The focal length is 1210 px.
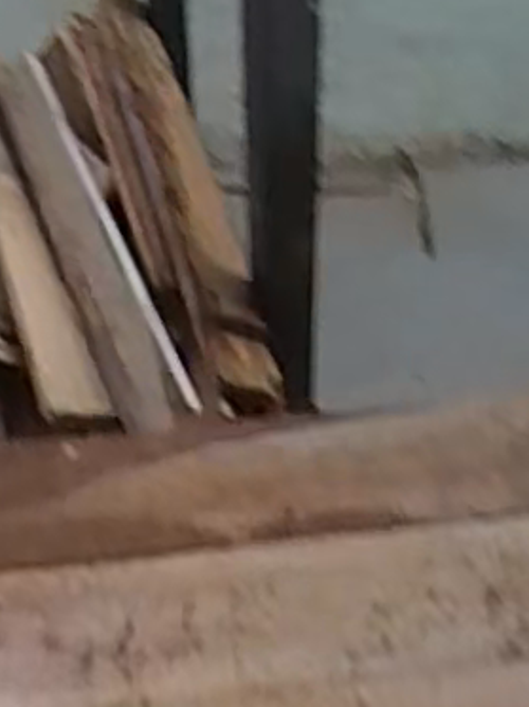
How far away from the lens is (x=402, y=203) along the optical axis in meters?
1.608

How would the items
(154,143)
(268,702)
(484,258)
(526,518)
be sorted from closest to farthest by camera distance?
(268,702), (526,518), (154,143), (484,258)

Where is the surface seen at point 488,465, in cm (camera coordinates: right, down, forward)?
(11.2, 5.6, 60.7)

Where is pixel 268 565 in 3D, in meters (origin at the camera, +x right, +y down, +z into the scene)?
(0.002, 0.099, 0.579)

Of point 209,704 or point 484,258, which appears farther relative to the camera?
point 484,258

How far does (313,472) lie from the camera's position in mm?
606

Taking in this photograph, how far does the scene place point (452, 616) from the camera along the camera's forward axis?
1.846ft

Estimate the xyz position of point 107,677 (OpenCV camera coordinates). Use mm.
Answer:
(-68, 141, 550)

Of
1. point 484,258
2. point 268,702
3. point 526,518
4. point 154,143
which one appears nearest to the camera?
point 268,702

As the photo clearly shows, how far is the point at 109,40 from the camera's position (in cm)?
127.8

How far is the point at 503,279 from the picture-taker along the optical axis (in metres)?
1.528

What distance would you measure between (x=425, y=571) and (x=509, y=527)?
4.8cm

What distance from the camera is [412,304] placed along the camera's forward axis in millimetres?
1533

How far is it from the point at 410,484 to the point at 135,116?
27.14 inches

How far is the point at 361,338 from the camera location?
155.3 centimetres

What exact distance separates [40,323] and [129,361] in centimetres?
9.2

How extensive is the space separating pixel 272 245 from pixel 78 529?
1.895 ft

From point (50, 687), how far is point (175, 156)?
693 millimetres

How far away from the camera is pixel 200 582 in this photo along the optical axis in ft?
1.888

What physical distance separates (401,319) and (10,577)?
101.0 cm

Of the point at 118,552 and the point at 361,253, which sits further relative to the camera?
the point at 361,253

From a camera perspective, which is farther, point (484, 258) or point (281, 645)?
point (484, 258)

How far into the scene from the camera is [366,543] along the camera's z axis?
0.584 m
